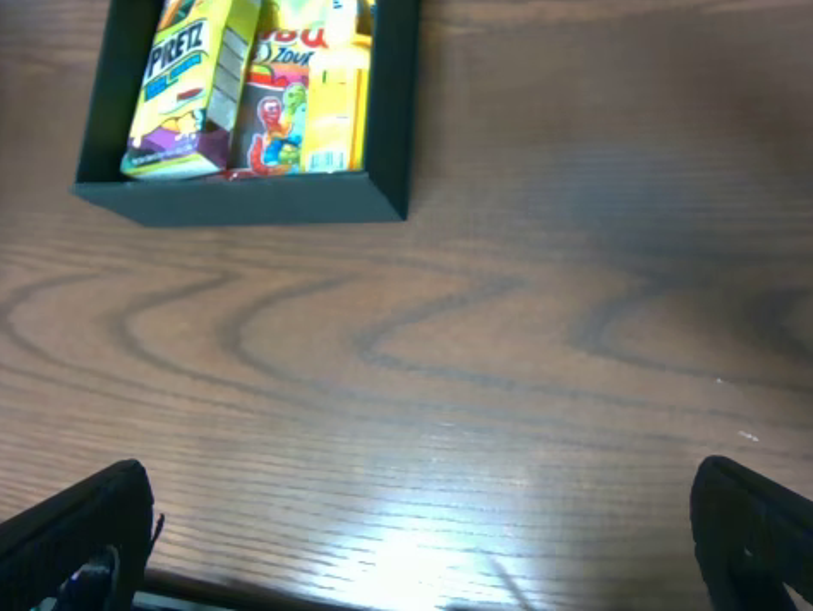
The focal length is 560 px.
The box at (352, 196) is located 10.4 inches from the end effector's fingertips.
